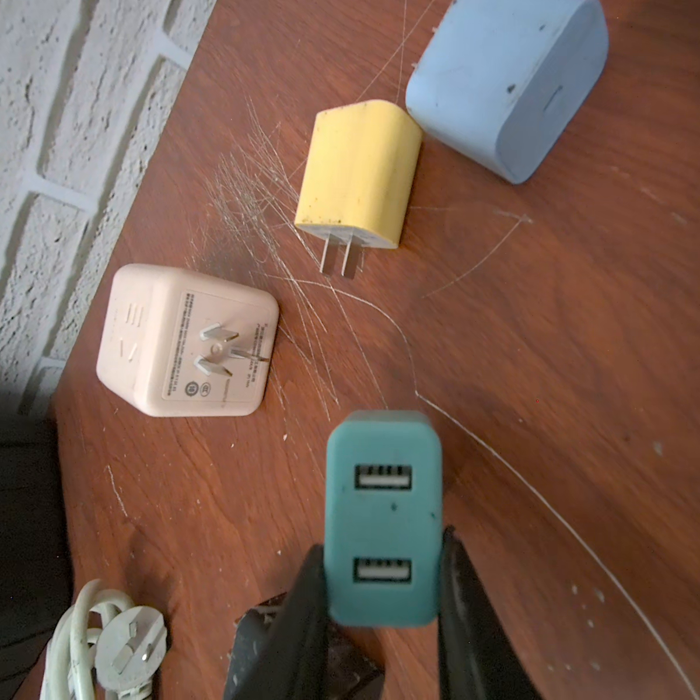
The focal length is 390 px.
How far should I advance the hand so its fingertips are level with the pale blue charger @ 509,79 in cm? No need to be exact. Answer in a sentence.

It's 6 centimetres.

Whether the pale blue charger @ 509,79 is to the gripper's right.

Yes.

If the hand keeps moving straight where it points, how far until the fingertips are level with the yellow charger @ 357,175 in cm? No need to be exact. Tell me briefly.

Roughly 8 centimetres ahead of the tips.

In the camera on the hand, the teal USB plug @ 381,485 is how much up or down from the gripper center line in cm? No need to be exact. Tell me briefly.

Should be 3 centimetres up.

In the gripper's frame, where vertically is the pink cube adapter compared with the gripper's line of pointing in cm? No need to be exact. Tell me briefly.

Roughly 2 centimetres up.

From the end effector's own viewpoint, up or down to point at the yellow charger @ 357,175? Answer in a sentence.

Go up to aim at the yellow charger @ 357,175.

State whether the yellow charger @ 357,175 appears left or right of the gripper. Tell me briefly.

Confirmed: left.

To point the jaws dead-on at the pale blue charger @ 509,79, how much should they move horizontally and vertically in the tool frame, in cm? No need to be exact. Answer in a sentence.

To line the gripper up with the pale blue charger @ 509,79 in its own frame, it should move 3 centimetres right and 10 centimetres up.

